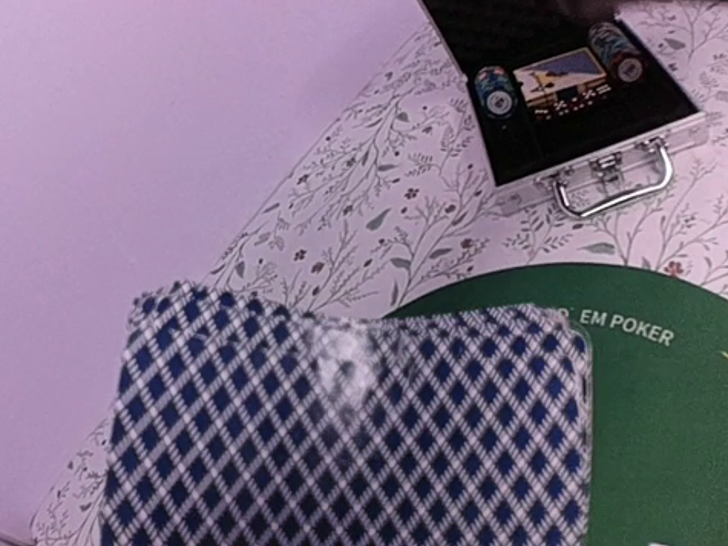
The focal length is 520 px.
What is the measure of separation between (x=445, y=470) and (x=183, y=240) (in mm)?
624

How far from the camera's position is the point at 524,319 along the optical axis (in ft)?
0.23

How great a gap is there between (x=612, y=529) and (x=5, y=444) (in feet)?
2.12

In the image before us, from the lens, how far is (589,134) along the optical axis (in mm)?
438

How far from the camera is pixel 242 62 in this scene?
629 millimetres

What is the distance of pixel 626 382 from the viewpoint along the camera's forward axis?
0.31m

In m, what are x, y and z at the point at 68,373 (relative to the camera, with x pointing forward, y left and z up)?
(0.563, 0.362, -0.124)

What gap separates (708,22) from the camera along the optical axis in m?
0.47

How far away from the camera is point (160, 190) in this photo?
0.60 metres

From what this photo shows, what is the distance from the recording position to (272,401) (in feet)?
0.21

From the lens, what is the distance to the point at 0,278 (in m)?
0.48

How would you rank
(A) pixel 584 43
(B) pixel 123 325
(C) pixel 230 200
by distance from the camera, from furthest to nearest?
1. (C) pixel 230 200
2. (B) pixel 123 325
3. (A) pixel 584 43

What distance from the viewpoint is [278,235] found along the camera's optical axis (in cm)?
63.0

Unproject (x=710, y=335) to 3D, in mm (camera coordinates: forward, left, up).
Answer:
(295, -231, -41)

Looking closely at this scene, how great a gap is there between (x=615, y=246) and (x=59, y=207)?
56.1 cm

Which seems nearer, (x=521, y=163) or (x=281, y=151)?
(x=521, y=163)

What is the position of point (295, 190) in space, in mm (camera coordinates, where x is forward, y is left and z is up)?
(679, 91, 108)

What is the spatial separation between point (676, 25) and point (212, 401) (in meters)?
0.65

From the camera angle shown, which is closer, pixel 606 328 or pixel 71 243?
pixel 606 328

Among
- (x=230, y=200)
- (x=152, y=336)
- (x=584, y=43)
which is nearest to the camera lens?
(x=152, y=336)

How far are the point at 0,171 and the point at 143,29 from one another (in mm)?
232

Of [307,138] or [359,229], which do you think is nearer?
[359,229]
